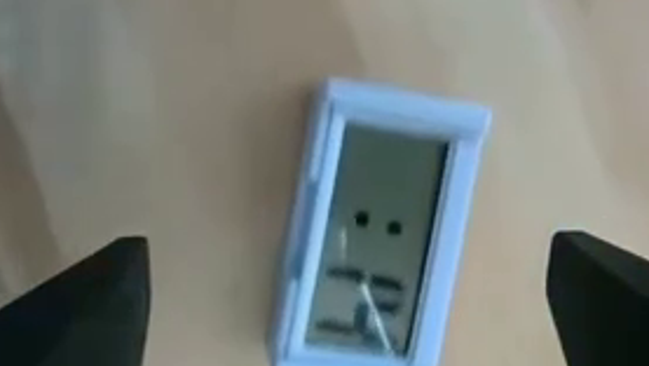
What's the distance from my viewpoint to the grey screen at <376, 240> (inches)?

about 6.6 in

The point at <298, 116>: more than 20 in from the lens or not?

no

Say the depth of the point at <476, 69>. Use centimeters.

about 17.8 cm

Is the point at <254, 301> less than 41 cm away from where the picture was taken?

yes

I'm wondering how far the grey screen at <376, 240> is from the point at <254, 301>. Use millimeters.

about 33 mm

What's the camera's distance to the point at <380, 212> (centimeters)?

about 16.7 cm

